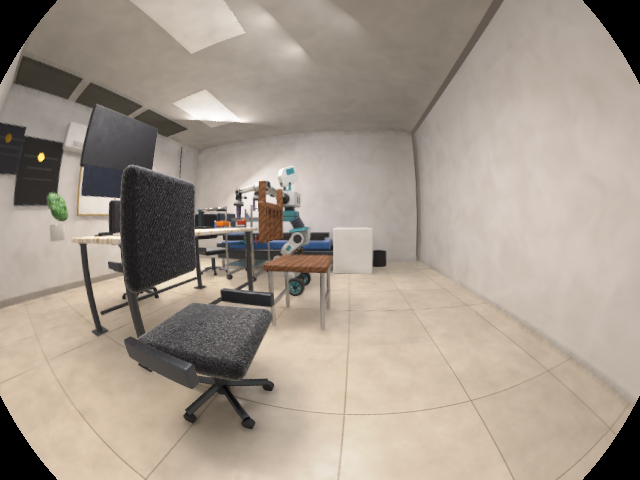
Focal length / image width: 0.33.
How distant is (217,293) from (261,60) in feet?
9.378

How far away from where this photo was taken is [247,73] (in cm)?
208.5

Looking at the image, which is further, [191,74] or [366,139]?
[366,139]

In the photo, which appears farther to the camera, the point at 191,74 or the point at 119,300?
the point at 191,74

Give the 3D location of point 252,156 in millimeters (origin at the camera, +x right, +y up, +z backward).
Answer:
(-1538, 1902, -4467)

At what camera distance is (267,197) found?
14.723 feet

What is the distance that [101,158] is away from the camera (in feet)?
2.799

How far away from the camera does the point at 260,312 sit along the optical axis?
0.881 meters

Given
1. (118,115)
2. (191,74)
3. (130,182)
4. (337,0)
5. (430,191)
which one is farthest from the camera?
(430,191)

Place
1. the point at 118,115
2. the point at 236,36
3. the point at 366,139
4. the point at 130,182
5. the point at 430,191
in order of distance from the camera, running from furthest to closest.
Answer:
the point at 366,139, the point at 430,191, the point at 236,36, the point at 118,115, the point at 130,182

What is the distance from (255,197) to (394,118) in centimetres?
299.0

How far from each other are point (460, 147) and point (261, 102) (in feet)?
9.961

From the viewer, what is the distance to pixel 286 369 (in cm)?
103.0

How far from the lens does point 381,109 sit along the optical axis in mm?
3137

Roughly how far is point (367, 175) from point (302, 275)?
2586mm

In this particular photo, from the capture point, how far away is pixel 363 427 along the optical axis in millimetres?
610

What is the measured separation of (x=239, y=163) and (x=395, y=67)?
150.66 inches

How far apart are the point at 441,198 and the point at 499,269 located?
1.744 m

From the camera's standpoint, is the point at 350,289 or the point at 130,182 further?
the point at 350,289

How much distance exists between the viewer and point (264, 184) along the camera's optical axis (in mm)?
1453

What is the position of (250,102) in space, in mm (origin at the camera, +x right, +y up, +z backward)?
(-1122, 2219, -2843)

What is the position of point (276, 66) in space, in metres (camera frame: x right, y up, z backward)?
(-0.542, 2.162, -2.021)

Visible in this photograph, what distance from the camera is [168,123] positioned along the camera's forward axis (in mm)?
2890
